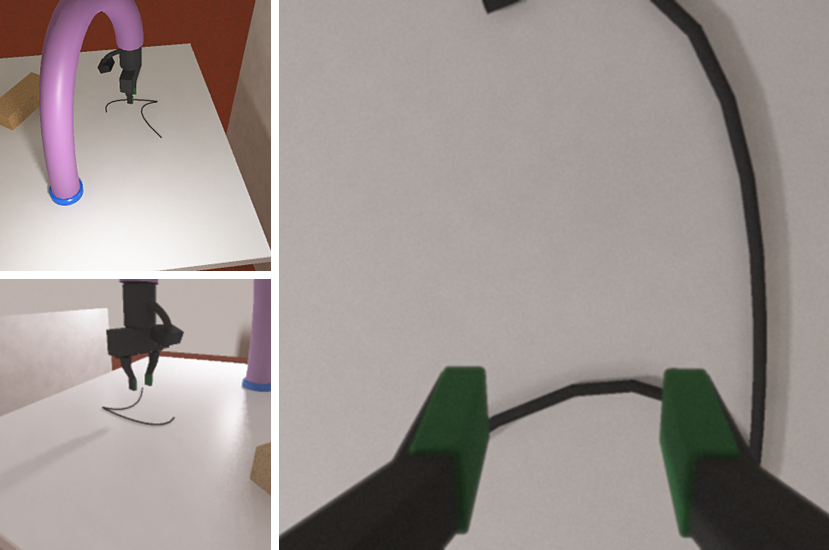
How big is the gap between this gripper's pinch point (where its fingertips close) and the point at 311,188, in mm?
99

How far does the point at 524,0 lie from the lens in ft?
0.475

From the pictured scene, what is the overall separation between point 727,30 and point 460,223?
8.8cm

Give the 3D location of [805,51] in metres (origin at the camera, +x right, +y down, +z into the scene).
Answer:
(0.065, -0.058, 0.147)

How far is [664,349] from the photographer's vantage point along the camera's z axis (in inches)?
7.06

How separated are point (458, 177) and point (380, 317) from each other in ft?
0.168

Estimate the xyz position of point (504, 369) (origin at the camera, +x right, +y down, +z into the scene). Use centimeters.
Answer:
(-1.6, 3.0, 18.4)

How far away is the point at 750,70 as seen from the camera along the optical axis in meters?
0.149

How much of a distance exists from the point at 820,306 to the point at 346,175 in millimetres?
144

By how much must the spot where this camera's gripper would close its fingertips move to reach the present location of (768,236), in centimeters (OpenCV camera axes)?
(5.8, -3.9, 4.3)

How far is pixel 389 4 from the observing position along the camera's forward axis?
5.75 inches

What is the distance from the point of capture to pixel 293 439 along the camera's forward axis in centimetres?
19.6

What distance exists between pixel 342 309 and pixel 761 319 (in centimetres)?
12.7

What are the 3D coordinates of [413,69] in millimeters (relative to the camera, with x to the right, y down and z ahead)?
(-37, -54, 152)

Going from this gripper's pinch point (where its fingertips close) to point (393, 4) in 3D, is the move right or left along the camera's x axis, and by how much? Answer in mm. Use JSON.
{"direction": "left", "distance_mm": 45}

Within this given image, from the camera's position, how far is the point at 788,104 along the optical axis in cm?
15.2

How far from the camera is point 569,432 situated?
192 millimetres

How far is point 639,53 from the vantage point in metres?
0.148

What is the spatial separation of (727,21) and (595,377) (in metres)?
0.109

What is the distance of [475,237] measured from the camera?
16.8cm

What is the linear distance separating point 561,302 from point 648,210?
1.50 inches
